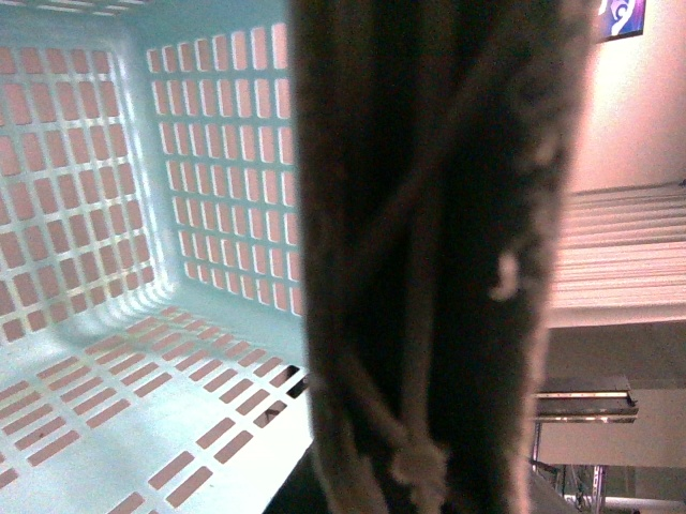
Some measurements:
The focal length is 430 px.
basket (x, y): (137, 161)
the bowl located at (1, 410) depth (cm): No bowl visible
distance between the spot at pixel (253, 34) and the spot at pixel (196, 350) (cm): 20.1
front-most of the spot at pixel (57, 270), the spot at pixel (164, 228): spot at pixel (57, 270)
